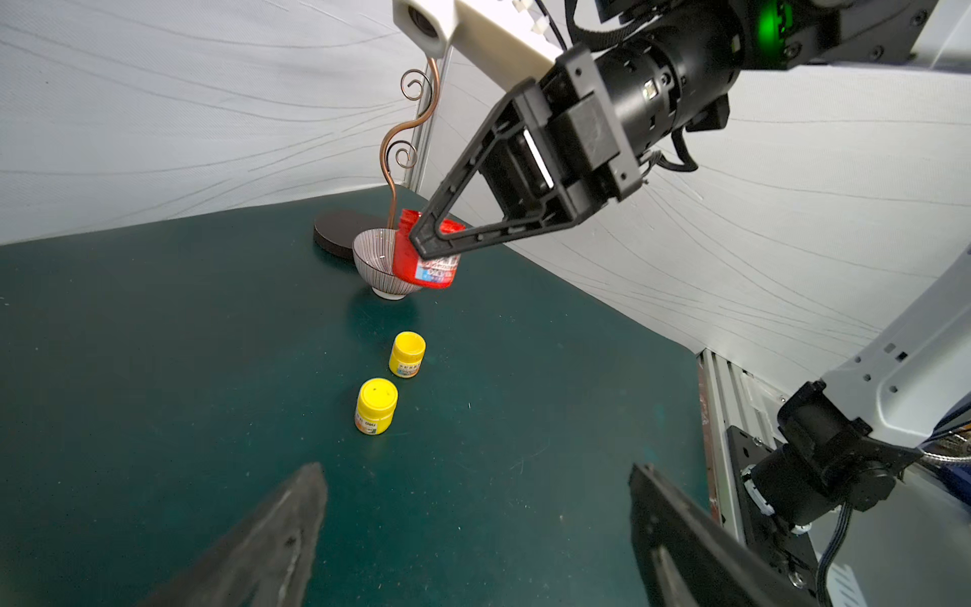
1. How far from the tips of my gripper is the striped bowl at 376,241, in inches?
16.3 inches
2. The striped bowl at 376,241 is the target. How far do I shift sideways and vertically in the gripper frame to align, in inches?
Left: 5.6 inches / down: 2.5 inches
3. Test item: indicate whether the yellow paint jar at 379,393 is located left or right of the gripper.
Left
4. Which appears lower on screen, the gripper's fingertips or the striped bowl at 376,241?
The gripper's fingertips
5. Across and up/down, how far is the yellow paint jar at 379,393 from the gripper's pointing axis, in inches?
Left: 3.5 inches / down: 4.7 inches
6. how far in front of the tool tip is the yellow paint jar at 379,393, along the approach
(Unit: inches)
6.5 inches
